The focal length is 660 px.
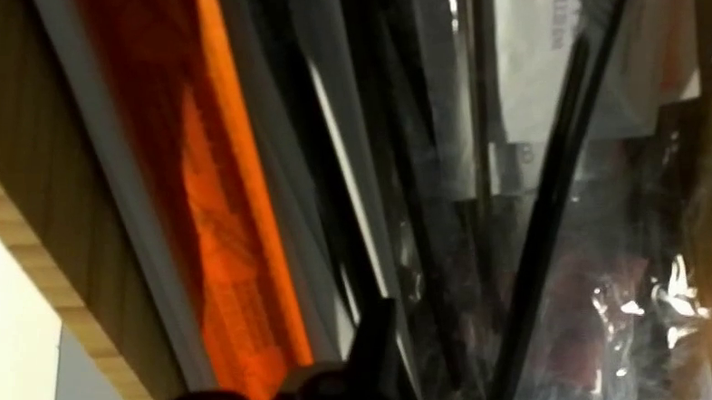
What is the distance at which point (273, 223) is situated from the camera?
163 mm

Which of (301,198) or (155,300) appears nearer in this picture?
(301,198)

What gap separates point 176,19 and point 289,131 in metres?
0.031

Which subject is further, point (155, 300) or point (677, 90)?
point (155, 300)

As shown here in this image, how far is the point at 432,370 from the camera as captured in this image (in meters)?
0.197

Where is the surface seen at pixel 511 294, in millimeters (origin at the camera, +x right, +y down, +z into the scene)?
(43, 26, 181)

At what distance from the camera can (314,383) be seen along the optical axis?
114mm

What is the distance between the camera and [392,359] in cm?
14.1

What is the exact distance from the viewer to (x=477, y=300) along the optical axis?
0.186 m

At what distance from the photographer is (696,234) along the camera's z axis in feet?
0.547

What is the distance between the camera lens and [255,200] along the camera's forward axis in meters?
0.160

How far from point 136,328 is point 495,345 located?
0.320ft

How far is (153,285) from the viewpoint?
0.182 meters

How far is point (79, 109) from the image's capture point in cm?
15.7

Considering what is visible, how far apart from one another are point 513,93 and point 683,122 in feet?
0.150

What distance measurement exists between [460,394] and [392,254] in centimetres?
5.4

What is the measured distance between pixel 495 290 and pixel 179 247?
0.275 ft

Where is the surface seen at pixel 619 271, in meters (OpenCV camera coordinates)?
(0.072, 0.020, 0.175)

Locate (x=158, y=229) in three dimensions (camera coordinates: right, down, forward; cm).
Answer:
(-4.7, 0.7, 16.9)
